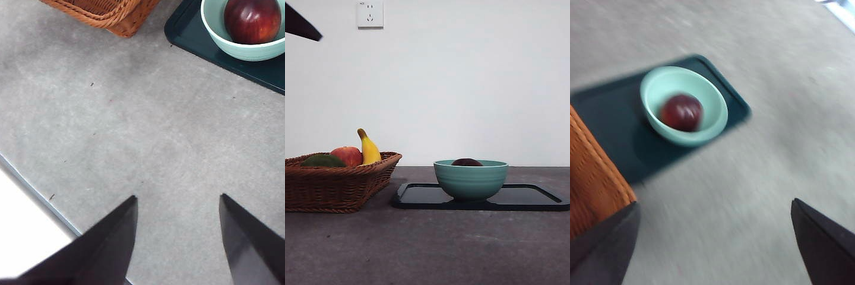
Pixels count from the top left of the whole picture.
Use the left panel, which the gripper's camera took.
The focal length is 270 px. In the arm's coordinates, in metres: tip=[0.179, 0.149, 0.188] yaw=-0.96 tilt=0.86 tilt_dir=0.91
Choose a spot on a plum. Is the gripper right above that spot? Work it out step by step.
Plum: at (251, 17)
Going straight down, the gripper lands at: (230, 238)
Error right in the picture ~ 0.045 m
Error up in the picture ~ 0.208 m
Picture right, in the arm's axes = (cos(yaw), sin(yaw)) = (cos(-0.96), sin(-0.96)) = (0.574, -0.819)
Picture up, in the arm's axes = (-sin(yaw), cos(yaw)) = (0.819, 0.574)
Move = error right * picture right + error up * picture up = 0.045 * (0.574, -0.819) + 0.208 * (0.819, 0.574) = (0.196, 0.083) m
Target = tip + move = (0.179, 0.149) + (0.196, 0.083) = (0.375, 0.232) m
Length of the move = sqrt(0.196**2 + 0.083**2) = 0.213 m
Lined up (within 0.02 m)? 0.213 >= 0.02, so no
